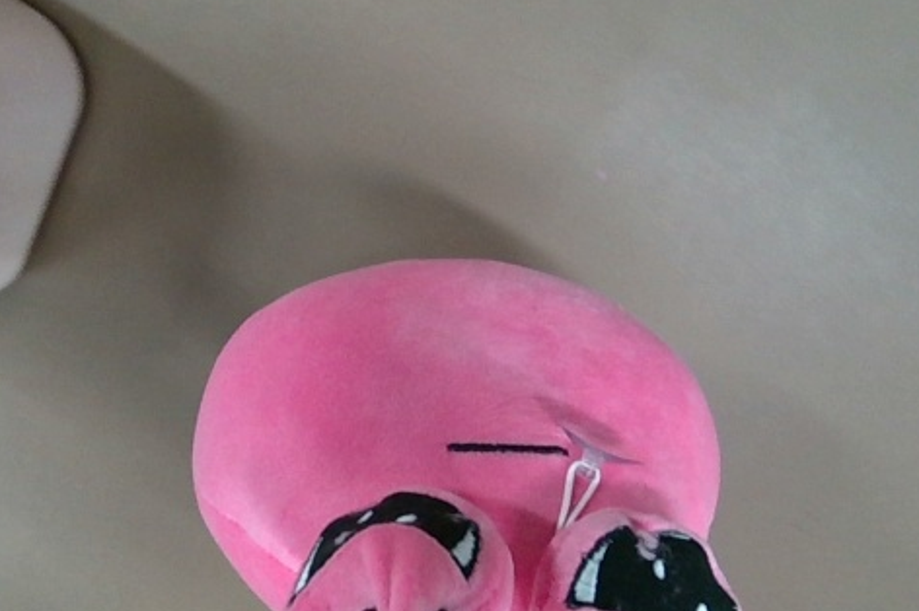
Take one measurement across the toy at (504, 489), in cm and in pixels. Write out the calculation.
True size ≈ 15.5 cm
Endpoints: (197, 425), (708, 533)
Size in pixels = √((708 − 197)² + (533 − 425)²) = 522 px
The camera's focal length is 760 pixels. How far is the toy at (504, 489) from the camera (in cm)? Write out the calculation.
Depth = focal length × true size ÷ size in pixels = 760 × 15.5 ÷ 522 = 22.6 cm
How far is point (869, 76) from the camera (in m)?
0.399
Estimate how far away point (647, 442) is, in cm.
21.5
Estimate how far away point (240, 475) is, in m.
0.215
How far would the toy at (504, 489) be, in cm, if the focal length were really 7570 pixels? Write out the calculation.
Depth = focal length × true size ÷ size in pixels = 7570 × 15.5 ÷ 522 = 224.8 cm
